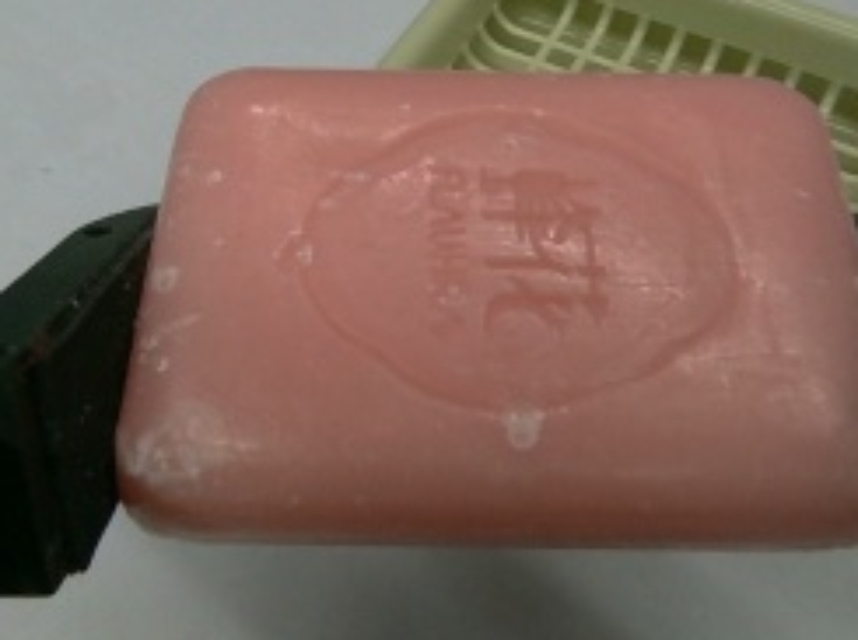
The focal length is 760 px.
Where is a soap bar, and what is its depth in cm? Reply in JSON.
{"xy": [509, 333], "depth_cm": 7.1}
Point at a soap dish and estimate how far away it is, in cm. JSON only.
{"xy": [562, 1], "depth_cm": 20.5}
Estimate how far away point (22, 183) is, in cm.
19.8
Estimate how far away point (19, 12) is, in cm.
23.7
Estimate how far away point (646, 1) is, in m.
0.194
